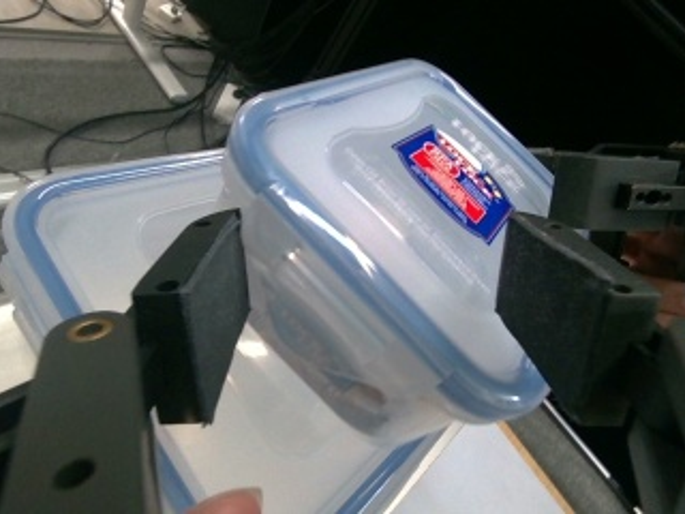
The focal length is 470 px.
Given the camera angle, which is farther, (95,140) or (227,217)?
(95,140)

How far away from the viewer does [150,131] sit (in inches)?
56.92

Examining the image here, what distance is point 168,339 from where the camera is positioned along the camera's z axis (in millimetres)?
73

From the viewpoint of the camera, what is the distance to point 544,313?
91mm

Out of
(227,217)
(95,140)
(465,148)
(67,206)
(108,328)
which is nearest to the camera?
(108,328)

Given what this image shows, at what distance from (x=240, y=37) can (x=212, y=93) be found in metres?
0.22

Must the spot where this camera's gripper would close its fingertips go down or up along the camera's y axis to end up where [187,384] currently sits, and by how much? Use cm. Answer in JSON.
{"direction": "down", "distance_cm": 2.5}

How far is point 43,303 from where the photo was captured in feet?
0.37

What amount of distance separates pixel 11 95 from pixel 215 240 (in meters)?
1.53

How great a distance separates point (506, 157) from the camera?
6.95 inches

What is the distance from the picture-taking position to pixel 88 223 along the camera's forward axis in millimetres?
128

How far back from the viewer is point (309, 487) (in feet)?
1.23

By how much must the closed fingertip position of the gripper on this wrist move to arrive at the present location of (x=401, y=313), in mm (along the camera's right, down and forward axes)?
(10, 18, 6)

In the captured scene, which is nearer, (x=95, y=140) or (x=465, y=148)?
(x=465, y=148)

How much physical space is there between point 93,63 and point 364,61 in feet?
2.89

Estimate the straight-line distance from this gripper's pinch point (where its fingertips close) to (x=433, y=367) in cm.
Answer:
3.7

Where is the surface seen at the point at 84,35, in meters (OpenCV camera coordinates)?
(-0.863, -0.741, 1.543)

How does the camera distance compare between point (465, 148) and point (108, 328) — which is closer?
point (108, 328)

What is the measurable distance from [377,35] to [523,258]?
1.36 meters

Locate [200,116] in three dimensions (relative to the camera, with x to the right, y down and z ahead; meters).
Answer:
(-0.493, -0.485, 1.606)

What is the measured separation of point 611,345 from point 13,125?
1.50 metres

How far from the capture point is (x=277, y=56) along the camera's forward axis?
5.101 ft

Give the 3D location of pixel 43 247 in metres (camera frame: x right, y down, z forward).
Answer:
(-0.076, -0.002, 0.118)

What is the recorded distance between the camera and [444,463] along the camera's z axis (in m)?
0.48

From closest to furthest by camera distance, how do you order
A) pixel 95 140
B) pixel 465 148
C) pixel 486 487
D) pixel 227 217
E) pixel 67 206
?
pixel 227 217 → pixel 67 206 → pixel 465 148 → pixel 486 487 → pixel 95 140

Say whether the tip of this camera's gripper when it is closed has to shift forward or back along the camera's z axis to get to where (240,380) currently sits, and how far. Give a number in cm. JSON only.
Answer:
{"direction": "forward", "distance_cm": 28.9}
